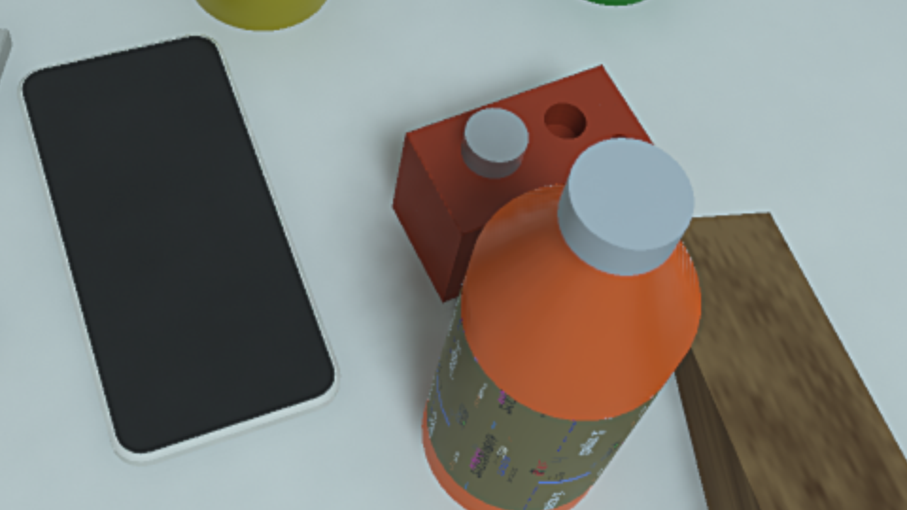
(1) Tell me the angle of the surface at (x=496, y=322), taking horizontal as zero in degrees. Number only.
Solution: 60
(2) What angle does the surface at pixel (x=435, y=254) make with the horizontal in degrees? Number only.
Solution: 90
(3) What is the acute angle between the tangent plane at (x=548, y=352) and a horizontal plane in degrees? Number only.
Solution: 60
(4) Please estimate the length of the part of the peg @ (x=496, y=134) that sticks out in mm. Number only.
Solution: 10
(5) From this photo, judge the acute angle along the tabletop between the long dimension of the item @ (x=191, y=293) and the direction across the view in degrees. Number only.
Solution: 68
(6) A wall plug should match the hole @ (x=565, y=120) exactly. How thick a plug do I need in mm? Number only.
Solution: 15
